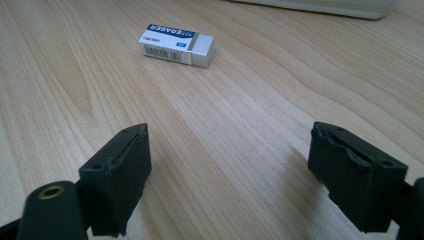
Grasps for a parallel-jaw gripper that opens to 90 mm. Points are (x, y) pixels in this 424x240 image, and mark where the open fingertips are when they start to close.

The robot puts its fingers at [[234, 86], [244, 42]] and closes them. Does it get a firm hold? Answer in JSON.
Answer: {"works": false, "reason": "misses"}

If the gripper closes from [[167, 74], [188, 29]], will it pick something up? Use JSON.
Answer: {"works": true}

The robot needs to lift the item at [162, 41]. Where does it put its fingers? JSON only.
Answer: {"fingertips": [[125, 29], [246, 63]]}

